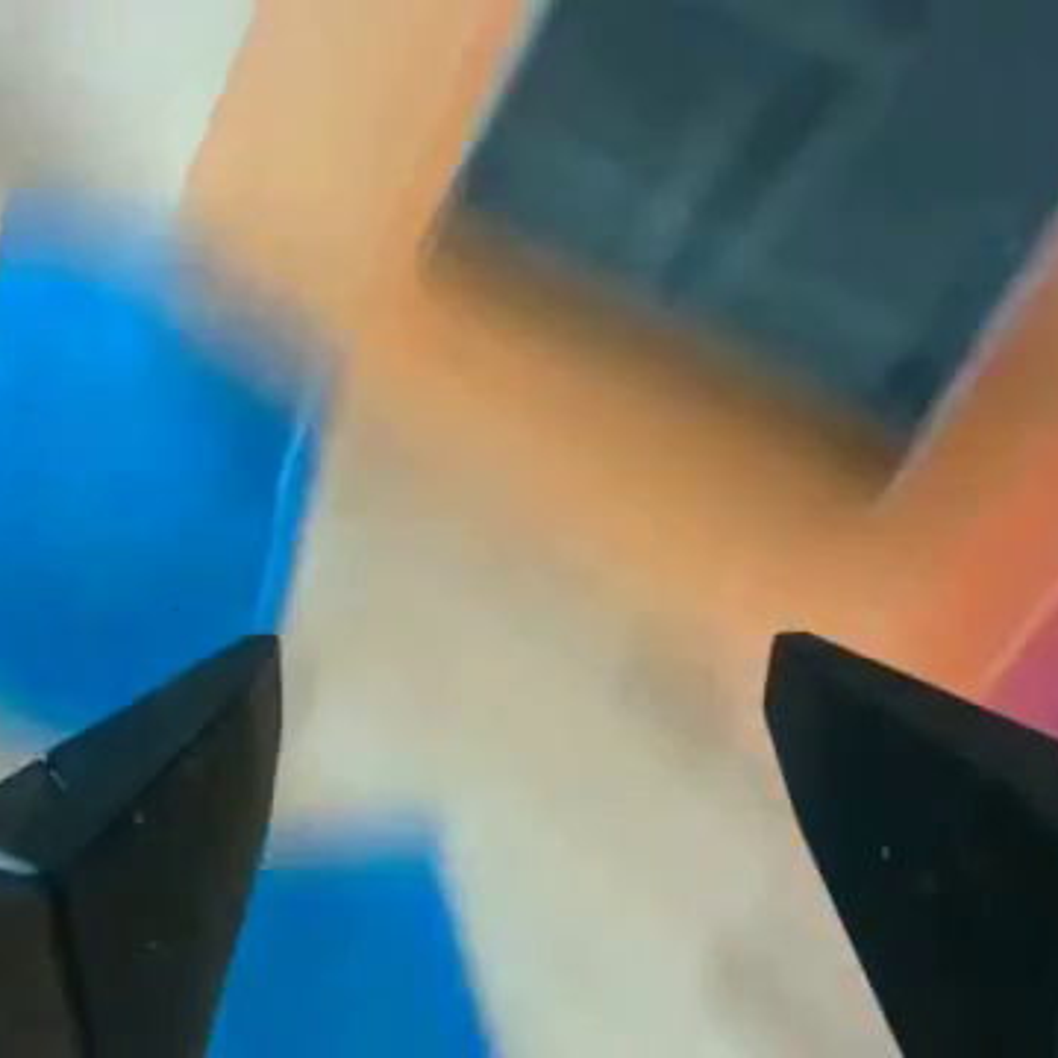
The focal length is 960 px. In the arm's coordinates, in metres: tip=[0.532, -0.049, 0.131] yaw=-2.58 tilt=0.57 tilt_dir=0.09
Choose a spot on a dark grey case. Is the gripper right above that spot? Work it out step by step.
Dark grey case: at (815, 177)
Spot straight below the gripper: (785, 555)
Gap right in the picture ≈ 0.005 m
Gap up in the picture ≈ 0.084 m
Picture right, in the arm's axes = (cos(yaw), sin(yaw)) = (cos(-2.58), sin(-2.58)) = (-0.846, -0.533)
Picture up, in the arm's axes = (-sin(yaw), cos(yaw)) = (0.533, -0.846)
Move = gap right × picture right + gap up × picture up = 0.005 × (-0.846, -0.533) + 0.084 × (0.533, -0.846) = (0.041, -0.074) m
Goal = tip + move = (0.532, -0.049) + (0.041, -0.074) = (0.573, -0.123) m
Distance to move = √(0.041² + (-0.074)²) = 0.085 m
Lined up (within 0.02 m)? 0.085 ≥ 0.02, so no
